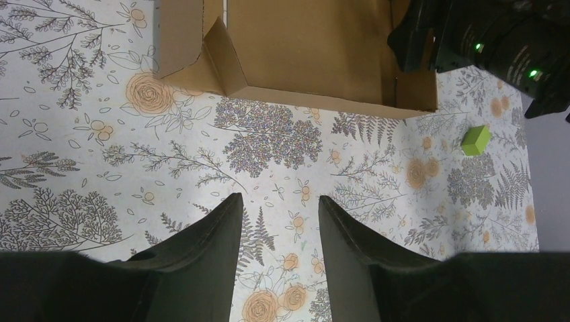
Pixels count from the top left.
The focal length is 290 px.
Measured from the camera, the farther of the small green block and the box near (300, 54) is the small green block.
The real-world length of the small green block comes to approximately 5.7 centimetres.
